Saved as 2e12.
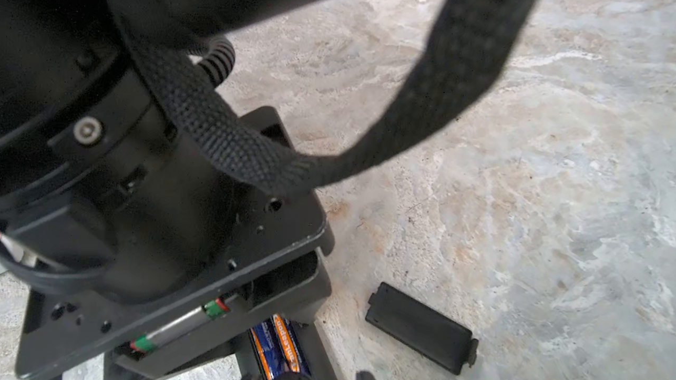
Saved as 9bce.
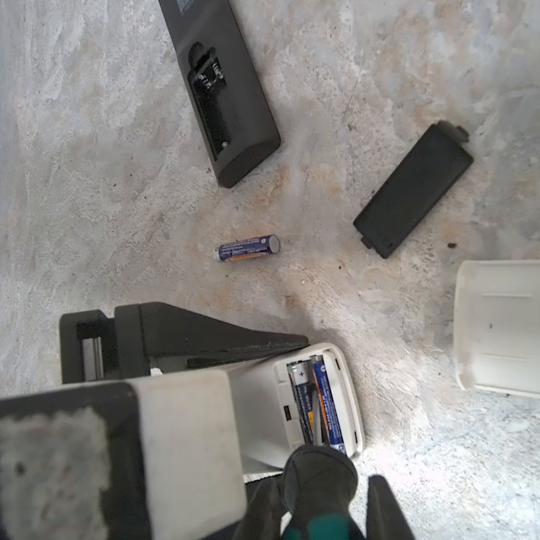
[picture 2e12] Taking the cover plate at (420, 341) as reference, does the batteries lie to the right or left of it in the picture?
left

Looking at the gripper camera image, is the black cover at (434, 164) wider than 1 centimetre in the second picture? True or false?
true

